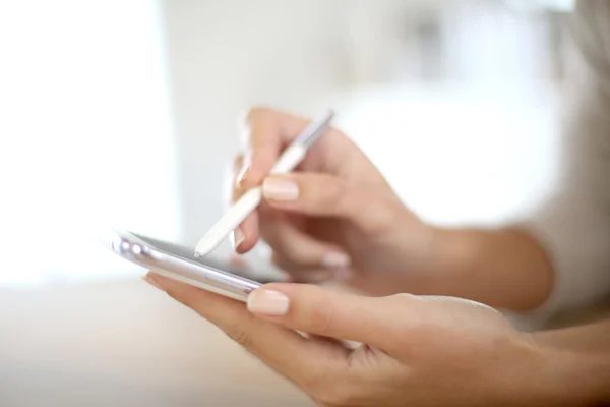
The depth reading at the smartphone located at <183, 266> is 0.436 m.
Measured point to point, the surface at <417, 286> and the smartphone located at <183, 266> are 0.252 m apart.
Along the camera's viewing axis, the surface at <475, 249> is 0.647 m out.
